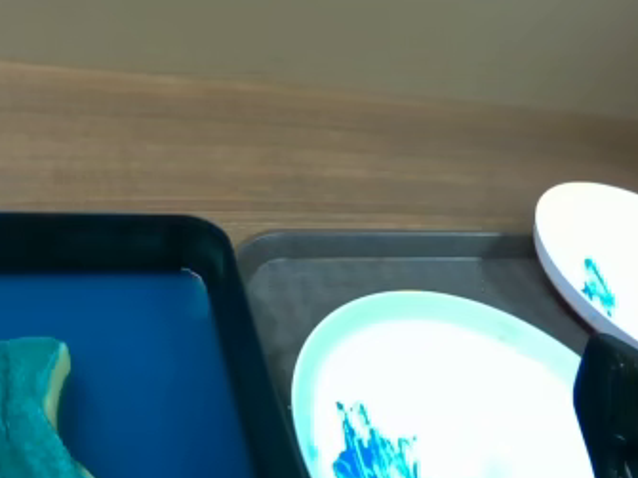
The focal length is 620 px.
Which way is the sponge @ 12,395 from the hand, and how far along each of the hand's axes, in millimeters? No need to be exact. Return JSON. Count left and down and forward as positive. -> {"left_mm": 102, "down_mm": 124, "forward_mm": 107}
